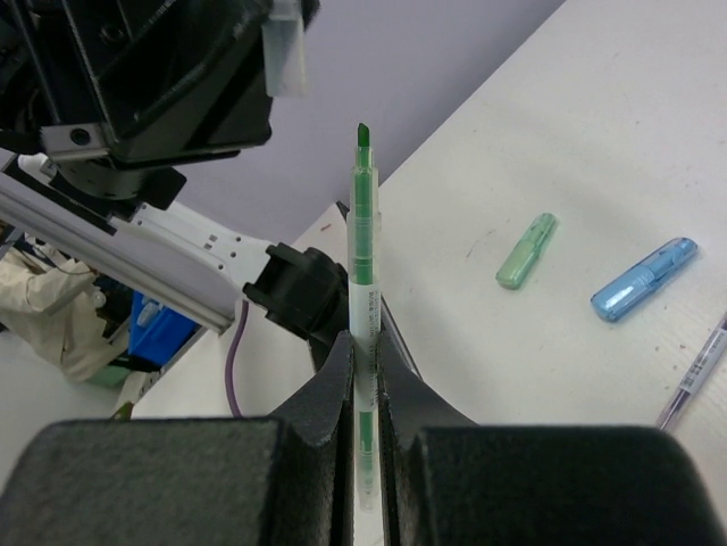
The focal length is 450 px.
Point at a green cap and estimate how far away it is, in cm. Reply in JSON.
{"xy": [525, 250], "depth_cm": 43.2}
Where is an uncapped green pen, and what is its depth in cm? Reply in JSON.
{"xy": [362, 245], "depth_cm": 12.0}
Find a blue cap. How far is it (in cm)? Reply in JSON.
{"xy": [643, 279], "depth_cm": 33.9}
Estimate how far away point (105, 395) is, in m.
2.491
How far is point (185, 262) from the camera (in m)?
0.732
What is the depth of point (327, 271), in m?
0.470
